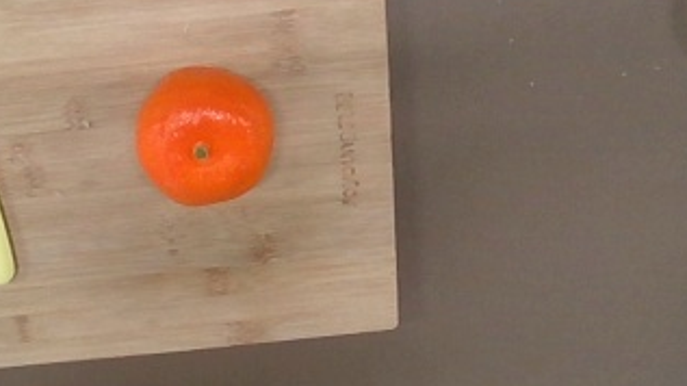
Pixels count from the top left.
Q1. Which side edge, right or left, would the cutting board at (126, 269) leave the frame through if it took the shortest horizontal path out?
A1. left

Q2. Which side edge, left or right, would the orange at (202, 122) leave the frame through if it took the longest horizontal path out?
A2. right

